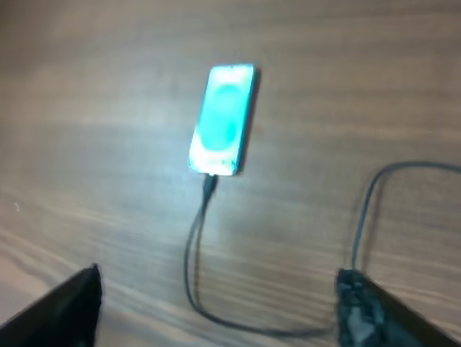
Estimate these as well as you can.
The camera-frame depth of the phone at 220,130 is 18.5 inches.
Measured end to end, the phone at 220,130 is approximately 5.8 inches.
